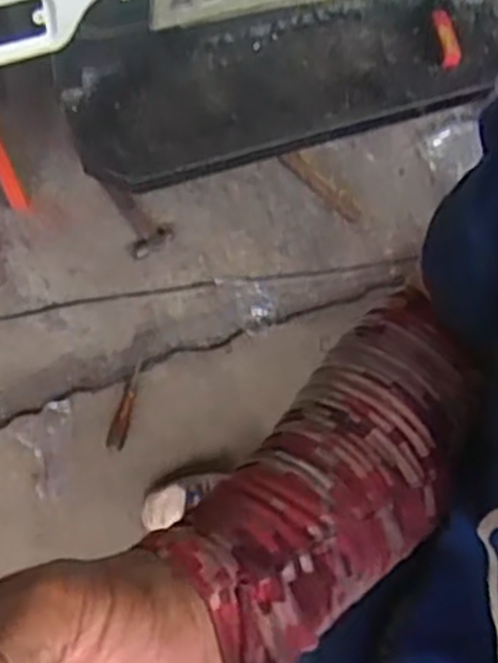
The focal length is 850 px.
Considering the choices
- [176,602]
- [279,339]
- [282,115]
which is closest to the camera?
[176,602]

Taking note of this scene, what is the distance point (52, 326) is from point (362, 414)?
1.175 m

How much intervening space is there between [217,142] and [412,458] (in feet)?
2.829

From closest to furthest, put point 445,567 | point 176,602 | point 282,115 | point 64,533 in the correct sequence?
1. point 176,602
2. point 445,567
3. point 282,115
4. point 64,533

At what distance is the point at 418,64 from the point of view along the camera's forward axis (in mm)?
1222

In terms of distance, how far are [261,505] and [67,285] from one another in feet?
4.001

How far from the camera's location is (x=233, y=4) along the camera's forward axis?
1168 mm

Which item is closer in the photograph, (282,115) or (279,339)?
(282,115)

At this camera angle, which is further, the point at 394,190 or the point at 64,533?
the point at 394,190

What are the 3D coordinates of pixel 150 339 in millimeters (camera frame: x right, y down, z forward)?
(-171, 13, 1475)

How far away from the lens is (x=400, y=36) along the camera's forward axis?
1.234 m

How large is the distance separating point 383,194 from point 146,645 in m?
1.399

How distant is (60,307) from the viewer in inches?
57.80

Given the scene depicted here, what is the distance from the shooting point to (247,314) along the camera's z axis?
1491 millimetres

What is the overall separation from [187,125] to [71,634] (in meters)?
0.993

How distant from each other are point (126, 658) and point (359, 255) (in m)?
1.343

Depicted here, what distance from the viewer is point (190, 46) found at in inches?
47.66

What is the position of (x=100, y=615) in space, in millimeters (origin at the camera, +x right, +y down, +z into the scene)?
(-42, 80, 246)

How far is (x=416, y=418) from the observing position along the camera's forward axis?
357 millimetres

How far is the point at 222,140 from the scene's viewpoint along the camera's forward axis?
1.154m

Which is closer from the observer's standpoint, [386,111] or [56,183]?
[386,111]

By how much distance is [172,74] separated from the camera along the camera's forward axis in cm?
120.2

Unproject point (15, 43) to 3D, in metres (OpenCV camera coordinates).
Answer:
(-0.283, -0.351, 0.998)
